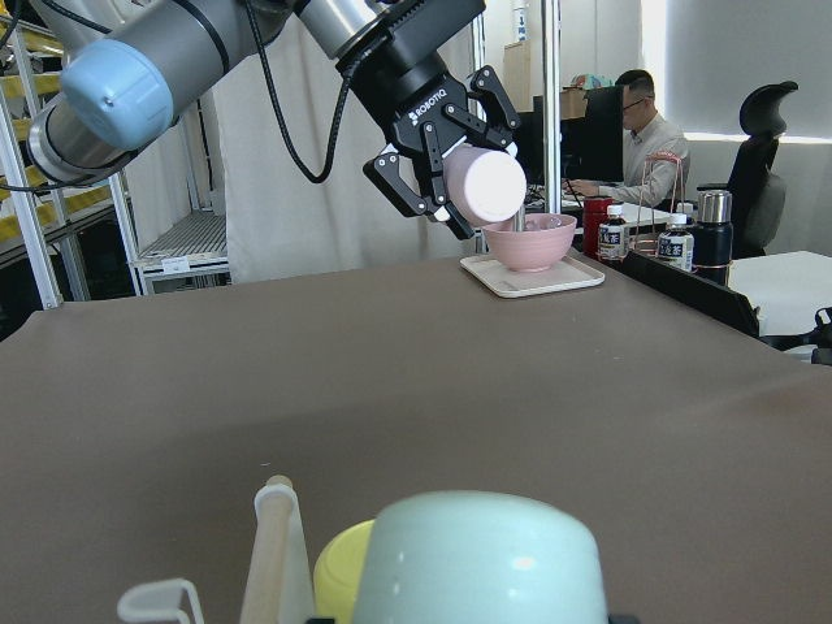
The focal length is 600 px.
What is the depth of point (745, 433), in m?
0.615
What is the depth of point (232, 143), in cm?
182.3
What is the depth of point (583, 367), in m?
0.800
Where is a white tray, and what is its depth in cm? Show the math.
Position in the image: (570, 273)
Opposite edges: (474, 275), (603, 278)
Size in the image = √((603 − 474)² + (278 − 275)²) = 129 px
Physical size ≈ 24.9 cm
Depth = focal length × physical size ÷ size in the image = 600 × 24.9 ÷ 129 = 115.8 cm
